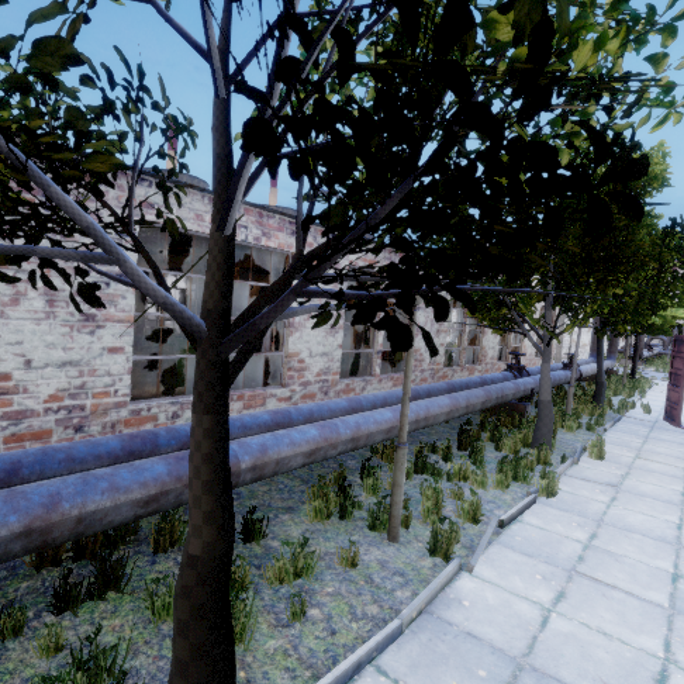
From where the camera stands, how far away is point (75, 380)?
6.95 metres

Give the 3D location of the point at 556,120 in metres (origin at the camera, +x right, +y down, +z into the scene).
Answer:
(1.41, -1.45, 2.97)

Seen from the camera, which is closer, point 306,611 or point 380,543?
point 306,611

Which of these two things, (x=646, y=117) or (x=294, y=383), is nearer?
(x=646, y=117)

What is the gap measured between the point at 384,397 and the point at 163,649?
6.60m

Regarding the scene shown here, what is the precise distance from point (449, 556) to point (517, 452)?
458 cm

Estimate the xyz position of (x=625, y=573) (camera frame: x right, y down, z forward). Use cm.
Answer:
(357, 292, 570)

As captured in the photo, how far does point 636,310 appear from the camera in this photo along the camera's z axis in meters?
9.79

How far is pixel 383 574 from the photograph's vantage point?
5.26 m

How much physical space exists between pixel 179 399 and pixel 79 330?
7.45 ft

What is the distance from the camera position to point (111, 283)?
285 inches

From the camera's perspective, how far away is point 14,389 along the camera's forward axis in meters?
6.34

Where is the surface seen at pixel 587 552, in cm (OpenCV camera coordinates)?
(332, 286, 614)

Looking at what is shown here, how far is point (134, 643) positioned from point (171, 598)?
42cm

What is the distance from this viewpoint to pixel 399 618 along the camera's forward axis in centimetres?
431

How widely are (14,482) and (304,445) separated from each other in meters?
3.27

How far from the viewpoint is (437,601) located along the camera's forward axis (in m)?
4.85

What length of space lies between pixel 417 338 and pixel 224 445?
41.4 ft

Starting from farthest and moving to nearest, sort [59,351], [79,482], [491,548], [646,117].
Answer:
[59,351] → [491,548] → [79,482] → [646,117]

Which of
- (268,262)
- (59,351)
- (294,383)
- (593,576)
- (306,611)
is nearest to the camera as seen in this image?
(306,611)

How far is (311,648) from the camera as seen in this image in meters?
4.03

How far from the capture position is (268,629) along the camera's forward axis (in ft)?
13.8

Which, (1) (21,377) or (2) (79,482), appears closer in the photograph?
(2) (79,482)
